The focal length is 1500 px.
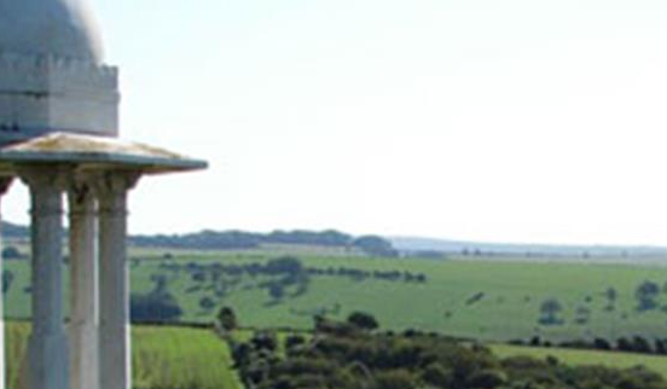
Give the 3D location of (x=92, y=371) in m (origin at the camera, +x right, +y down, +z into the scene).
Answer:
(-2.68, 1.97, 16.90)

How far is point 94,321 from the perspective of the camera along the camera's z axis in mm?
16795

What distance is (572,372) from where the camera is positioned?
7017 cm

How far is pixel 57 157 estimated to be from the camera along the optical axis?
561 inches

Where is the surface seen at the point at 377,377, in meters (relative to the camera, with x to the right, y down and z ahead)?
(1.95, 8.07, 66.19)

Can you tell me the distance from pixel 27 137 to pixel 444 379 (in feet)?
182

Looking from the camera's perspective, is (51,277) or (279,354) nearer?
(51,277)

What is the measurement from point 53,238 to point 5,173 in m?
2.44

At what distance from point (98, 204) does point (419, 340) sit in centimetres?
6199

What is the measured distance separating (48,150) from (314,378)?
167 ft

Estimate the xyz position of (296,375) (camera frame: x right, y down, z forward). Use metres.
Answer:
(-1.61, 7.94, 66.20)

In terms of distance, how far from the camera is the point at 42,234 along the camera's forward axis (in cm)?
1465

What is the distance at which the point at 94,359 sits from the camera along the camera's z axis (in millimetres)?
16915

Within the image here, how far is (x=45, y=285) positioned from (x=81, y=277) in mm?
1884

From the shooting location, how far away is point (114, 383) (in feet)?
51.5

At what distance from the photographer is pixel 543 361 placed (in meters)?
75.2

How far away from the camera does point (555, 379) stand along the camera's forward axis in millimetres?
67668

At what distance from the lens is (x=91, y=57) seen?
50.7 ft

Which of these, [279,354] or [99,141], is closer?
[99,141]

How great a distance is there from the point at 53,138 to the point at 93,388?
3619 millimetres
